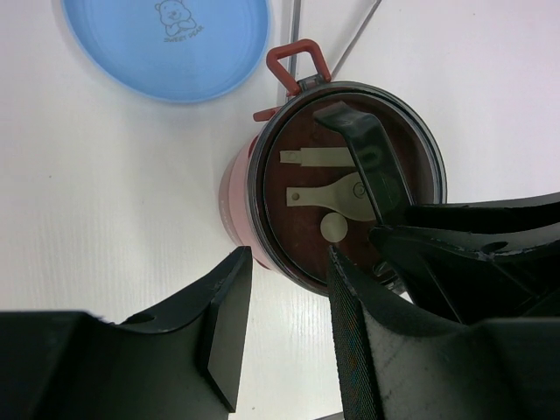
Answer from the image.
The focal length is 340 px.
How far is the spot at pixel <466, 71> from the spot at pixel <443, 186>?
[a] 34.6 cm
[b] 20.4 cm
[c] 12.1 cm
[a]

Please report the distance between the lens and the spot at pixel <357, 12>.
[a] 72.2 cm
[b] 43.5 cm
[b]

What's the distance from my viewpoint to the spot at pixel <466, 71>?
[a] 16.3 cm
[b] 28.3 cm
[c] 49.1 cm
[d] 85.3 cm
[c]

